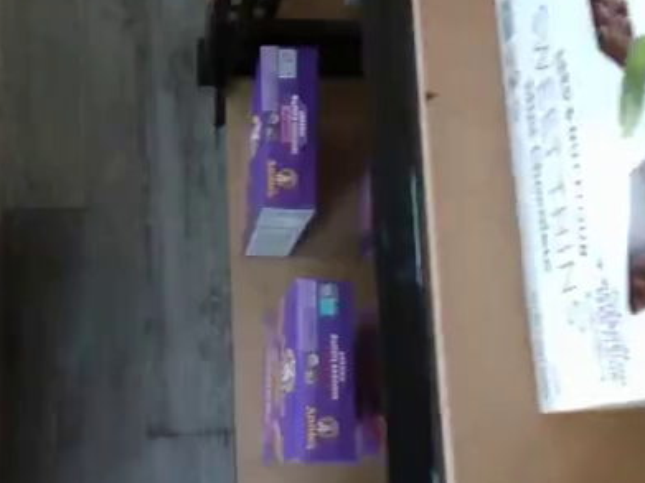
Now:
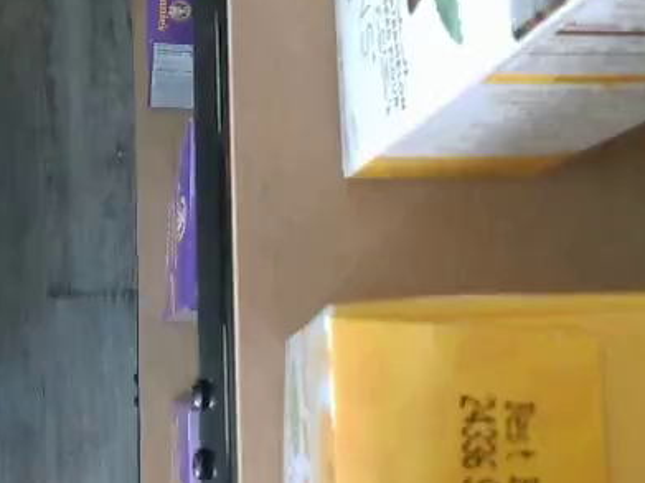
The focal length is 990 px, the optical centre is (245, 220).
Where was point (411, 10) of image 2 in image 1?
[632, 312]
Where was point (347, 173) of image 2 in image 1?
[543, 410]
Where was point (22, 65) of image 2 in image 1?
[122, 216]
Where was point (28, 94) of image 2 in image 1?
[128, 244]
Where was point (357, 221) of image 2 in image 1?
[555, 453]
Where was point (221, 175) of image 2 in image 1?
[424, 403]
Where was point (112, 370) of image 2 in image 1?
out of view
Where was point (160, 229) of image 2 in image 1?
[256, 374]
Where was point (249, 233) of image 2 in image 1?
[465, 464]
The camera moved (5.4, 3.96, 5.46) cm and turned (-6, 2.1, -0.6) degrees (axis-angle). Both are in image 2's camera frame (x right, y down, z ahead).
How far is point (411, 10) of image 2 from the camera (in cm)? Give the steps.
Same point in image 1: (632, 312)
Lens distortion: small
Corrected for the turn = (632, 312) rotated by (6, -2.1, 0.6) degrees = (589, 211)
Disparity in y = 211 - 10 = 201 px
Pixels from centre = 211 - 220 = -9 px
Depth = (focal length * move down - pixels from centre * move ahead) / disparity = (990 * 3.96 - (-9) * 5.46) / 201 = (3920.4 - (-49.14)) / 201 = 3969.54 / 201 = 19.7 cm
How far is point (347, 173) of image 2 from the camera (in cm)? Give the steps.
Same point in image 1: (543, 410)
Lens distortion: small
Corrected for the turn = (543, 410) rotated by (6, -2.1, 0.6) degrees = (498, 306)
Disparity in x = 498 - 347 = 151 px
Pixels from centre = 498 - 245 = 253 px
Depth = (focal length * move right - pixels from centre * move ahead) / disparity = (990 * 5.4 - 253 * 5.46) / 151 = (5346 - 1381.38) / 151 = 3964.62 / 151 = 26.3 cm
